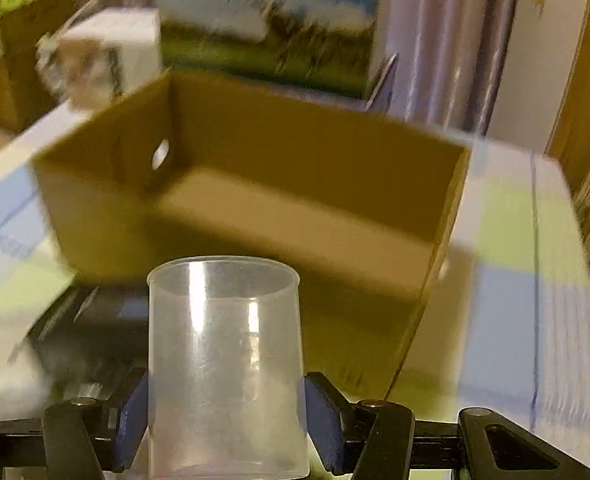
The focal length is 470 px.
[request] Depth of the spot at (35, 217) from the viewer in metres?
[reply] 0.497 metres
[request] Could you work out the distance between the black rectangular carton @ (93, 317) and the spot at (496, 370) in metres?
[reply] 0.338 metres
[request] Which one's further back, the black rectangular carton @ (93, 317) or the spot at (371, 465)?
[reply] the black rectangular carton @ (93, 317)
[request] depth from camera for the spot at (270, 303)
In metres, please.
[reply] 0.140 metres
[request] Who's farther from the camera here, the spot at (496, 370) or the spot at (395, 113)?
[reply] the spot at (395, 113)
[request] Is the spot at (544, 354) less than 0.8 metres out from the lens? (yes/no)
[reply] yes
